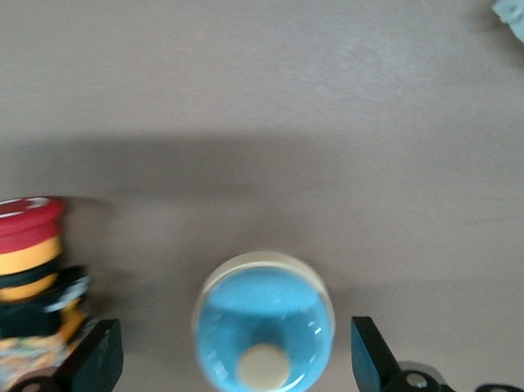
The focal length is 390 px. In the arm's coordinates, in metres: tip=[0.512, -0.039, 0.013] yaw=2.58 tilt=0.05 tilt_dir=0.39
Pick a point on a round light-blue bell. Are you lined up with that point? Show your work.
Round light-blue bell: at (262, 340)
Where the gripper would land: (235, 324)
Offset right in the picture ≈ 0.012 m
Offset up in the picture ≈ 0.000 m
Picture right, in the arm's axes = (cos(yaw), sin(yaw)) = (cos(2.58), sin(2.58)) = (-0.846, 0.533)
Picture up, in the arm's axes = (-sin(yaw), cos(yaw)) = (-0.533, -0.846)
Move = offset right × picture right + offset up × picture up = 0.012 × (-0.846, 0.533) + 0.000 × (-0.533, -0.846) = (-0.010, 0.006) m
New position = tip + move = (0.512, -0.039) + (-0.010, 0.006) = (0.502, -0.033) m
Length of the move = √((-0.010)² + 0.006²) = 0.012 m
Lined up (within 0.02 m)? 0.012 < 0.02, so yes
